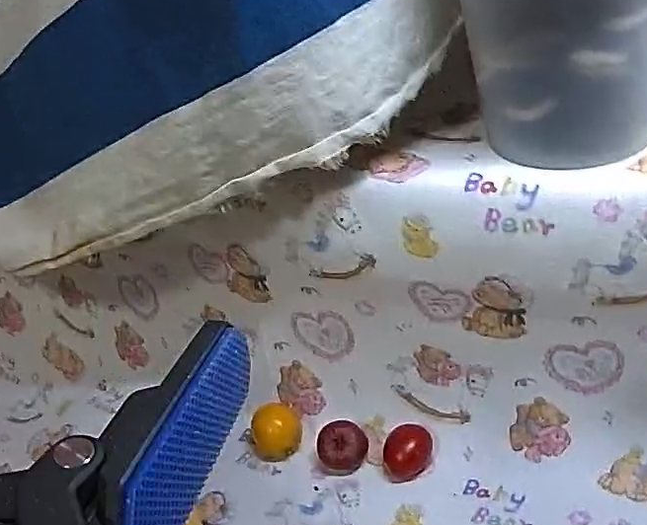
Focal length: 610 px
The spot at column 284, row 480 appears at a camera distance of 309 millimeters.
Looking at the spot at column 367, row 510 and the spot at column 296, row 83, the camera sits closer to the spot at column 296, row 83.
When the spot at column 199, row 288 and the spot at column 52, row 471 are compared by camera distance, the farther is the spot at column 199, row 288.
